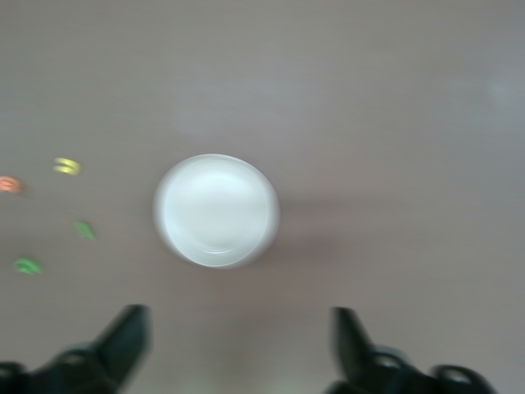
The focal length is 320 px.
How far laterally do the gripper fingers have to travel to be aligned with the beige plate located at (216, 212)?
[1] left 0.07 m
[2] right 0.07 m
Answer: [1] left 0.07 m
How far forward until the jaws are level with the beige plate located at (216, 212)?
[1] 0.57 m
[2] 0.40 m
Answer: [2] 0.40 m
